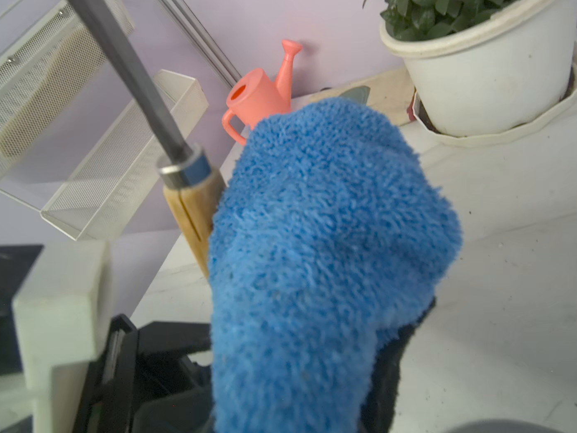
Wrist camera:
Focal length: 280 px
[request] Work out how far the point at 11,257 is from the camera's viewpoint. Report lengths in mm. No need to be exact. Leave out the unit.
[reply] 89
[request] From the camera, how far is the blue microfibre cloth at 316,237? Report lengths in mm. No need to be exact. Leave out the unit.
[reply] 58
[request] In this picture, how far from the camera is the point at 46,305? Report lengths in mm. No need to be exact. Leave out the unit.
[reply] 80
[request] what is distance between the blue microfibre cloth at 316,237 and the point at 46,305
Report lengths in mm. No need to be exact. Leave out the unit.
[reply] 82
